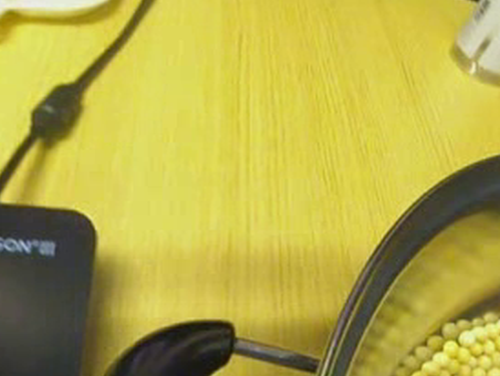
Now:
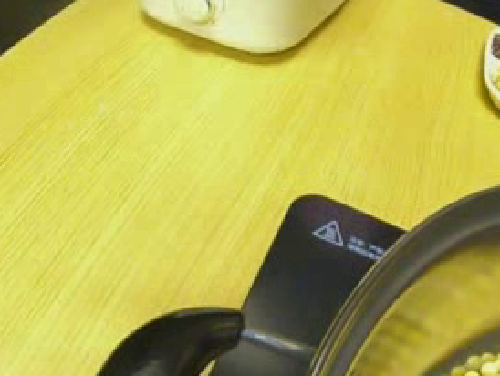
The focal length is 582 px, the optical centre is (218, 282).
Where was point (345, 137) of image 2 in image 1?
out of view
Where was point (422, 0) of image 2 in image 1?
out of view
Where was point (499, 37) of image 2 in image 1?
out of view
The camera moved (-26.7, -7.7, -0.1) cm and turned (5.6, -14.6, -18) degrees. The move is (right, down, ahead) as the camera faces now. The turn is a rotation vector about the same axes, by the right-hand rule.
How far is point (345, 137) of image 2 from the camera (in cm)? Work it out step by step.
In image 1: out of view, so can't triangulate
Estimated depth ≈ 35.4 cm
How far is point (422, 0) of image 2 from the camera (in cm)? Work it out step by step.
In image 1: out of view, so can't triangulate
Estimated depth ≈ 49.6 cm
